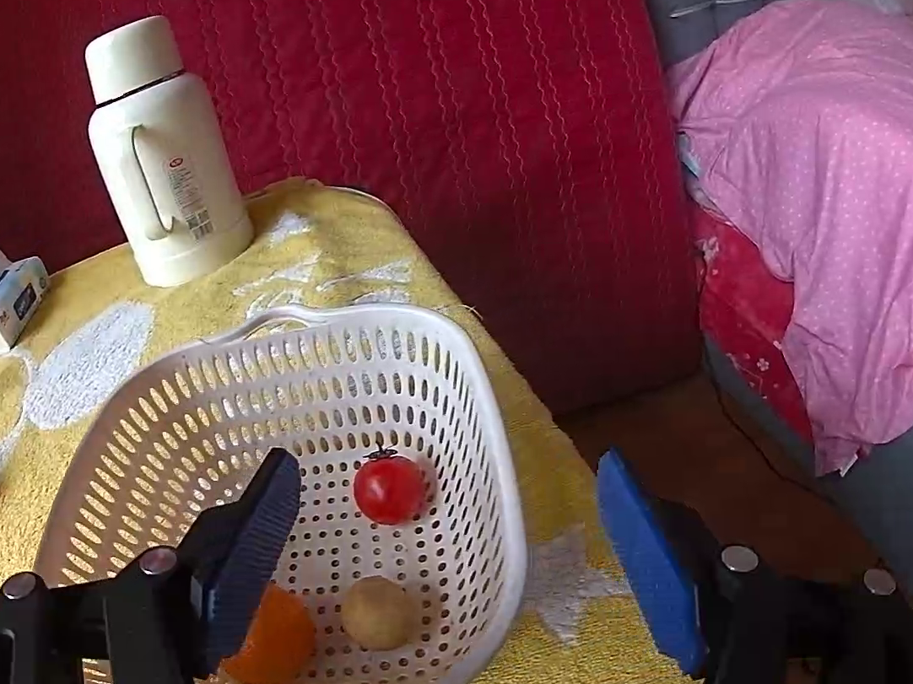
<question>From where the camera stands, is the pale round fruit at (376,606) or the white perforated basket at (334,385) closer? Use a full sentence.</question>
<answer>Checking the pale round fruit at (376,606) against the white perforated basket at (334,385), the one with less depth is the pale round fruit.</answer>
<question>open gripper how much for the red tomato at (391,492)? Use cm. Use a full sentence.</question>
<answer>From the image, the width of the red tomato at (391,492) is estimated at 3.0 centimetres.</answer>
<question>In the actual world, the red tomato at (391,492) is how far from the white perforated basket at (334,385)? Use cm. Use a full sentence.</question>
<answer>distance from the red tomato at (391,492) to the white perforated basket at (334,385) is roughly 5.5 centimetres</answer>
